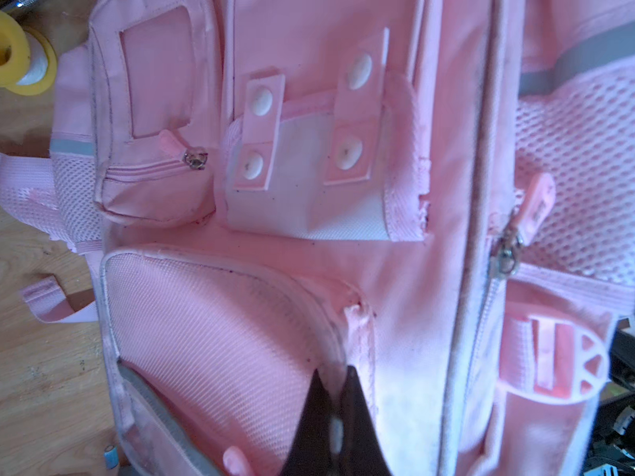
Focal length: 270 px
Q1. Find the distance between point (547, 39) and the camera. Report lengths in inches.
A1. 3.2 inches from the camera.

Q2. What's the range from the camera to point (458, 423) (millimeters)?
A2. About 106 millimeters.

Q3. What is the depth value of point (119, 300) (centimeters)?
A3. The depth is 18.1 centimeters.

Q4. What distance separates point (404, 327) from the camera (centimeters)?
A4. 10.2 centimeters.

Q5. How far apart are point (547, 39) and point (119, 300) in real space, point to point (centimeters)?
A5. I get 24.6 centimeters.

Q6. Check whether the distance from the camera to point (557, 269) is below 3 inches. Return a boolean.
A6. False

